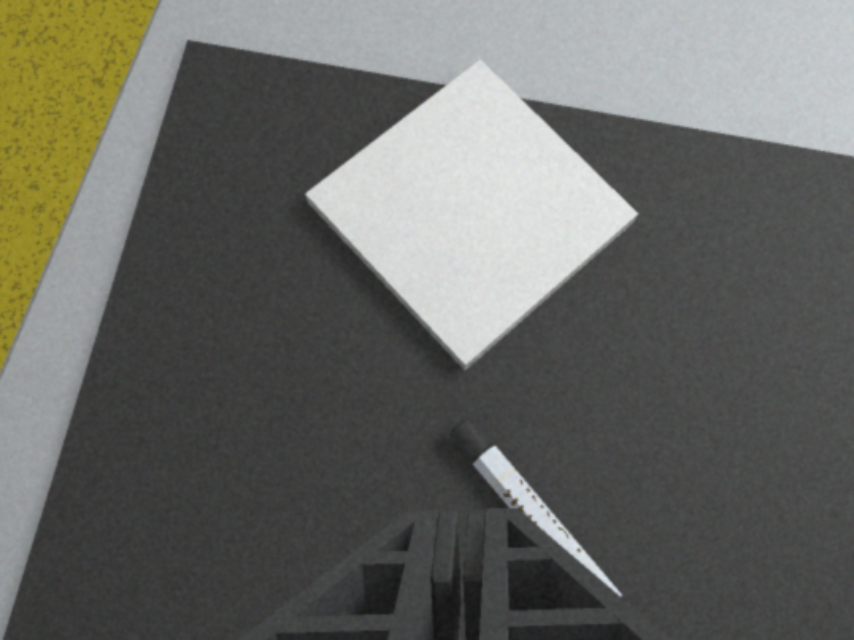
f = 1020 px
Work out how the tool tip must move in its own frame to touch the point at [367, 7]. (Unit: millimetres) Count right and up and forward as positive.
[-40, 65, 238]
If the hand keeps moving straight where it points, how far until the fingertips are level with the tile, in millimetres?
189
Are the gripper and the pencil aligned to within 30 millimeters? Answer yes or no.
No
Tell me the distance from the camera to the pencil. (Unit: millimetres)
283
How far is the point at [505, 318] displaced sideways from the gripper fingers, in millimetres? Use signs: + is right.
6
